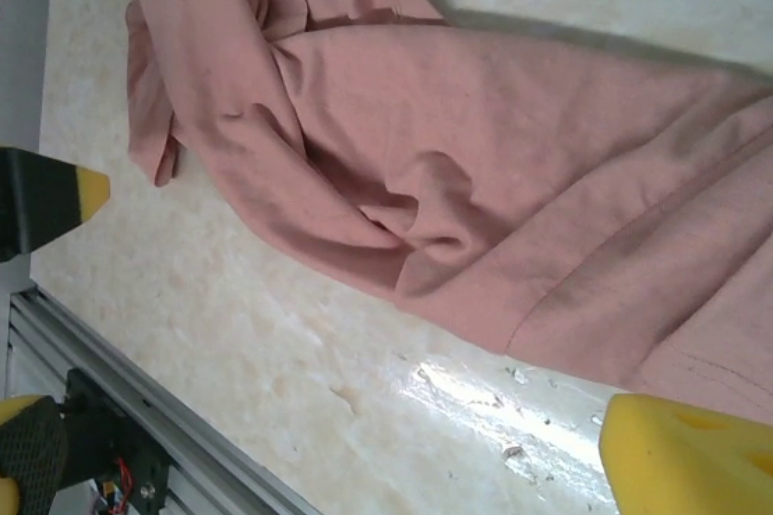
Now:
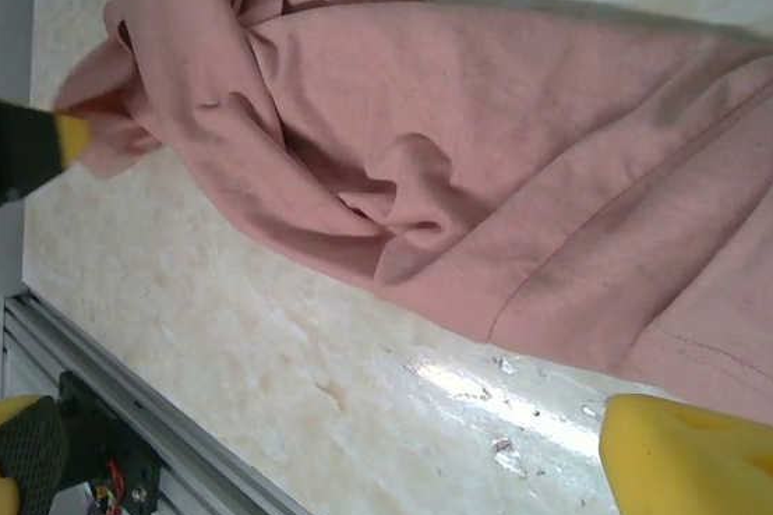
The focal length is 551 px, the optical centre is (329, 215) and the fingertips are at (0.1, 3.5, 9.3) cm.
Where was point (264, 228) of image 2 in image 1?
[285, 237]
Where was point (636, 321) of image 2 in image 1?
[649, 339]
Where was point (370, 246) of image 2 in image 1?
[390, 258]
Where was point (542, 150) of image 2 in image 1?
[561, 174]
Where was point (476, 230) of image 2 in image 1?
[497, 248]
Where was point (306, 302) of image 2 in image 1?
[321, 308]
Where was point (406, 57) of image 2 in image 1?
[430, 79]
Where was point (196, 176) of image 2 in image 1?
[217, 184]
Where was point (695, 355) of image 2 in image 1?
[704, 373]
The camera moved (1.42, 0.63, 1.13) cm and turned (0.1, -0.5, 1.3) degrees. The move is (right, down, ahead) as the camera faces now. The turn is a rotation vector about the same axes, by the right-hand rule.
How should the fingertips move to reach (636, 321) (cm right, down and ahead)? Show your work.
Same point in image 1: (649, 339)
Lens distortion: small
Corrected for the turn = (649, 339) rotated by (-0.1, 0.5, -1.3) degrees = (658, 333)
Disparity in x = 658 - 636 = 22 px
Pixels from centre = 658 - 329 = 329 px
Depth = (focal length * move right - pixels from centre * move ahead) / disparity = (551 * 1.42 - 329 * 1.13) / 22 = (782.42 - 371.77) / 22 = 410.65 / 22 = 18.7 cm
Right of the camera = (x - centre x) * depth / focal length = (636 - 329) * 18.7 / 551 = 10.4 cm
Down from the camera = (y - centre y) * depth / focal length = (321 - 215) * 18.7 / 551 = 3.6 cm
From the fingertips = (right, down, depth) - fingertips = (10.4, 3.6, 18.7) - (0.1, 3.5, 9.3) = (10.3, 0.1, 9.4) cm
Between the fingers? no
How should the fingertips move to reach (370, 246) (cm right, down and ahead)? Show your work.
Same point in image 1: (390, 258)
Lens distortion: small
Corrected for the turn = (390, 258) rotated by (-0.1, 0.5, -1.3) degrees = (396, 258)
Disparity in x = 396 - 370 = 26 px
Pixels from centre = 396 - 329 = 67 px
Depth = (focal length * move right - pixels from centre * move ahead) / disparity = (551 * 1.42 - 67 * 1.13) / 26 = (782.42 - 75.71) / 26 = 706.71 / 26 = 27.2 cm
Right of the camera = (x - centre x) * depth / focal length = (370 - 329) * 27.2 / 551 = 2.0 cm
Down from the camera = (y - centre y) * depth / focal length = (246 - 215) * 27.2 / 551 = 1.5 cm
From the fingertips = (right, down, depth) - fingertips = (2.0, 1.5, 27.2) - (0.1, 3.5, 9.3) = (1.9, -2.0, 17.9) cm
Between the fingers? no
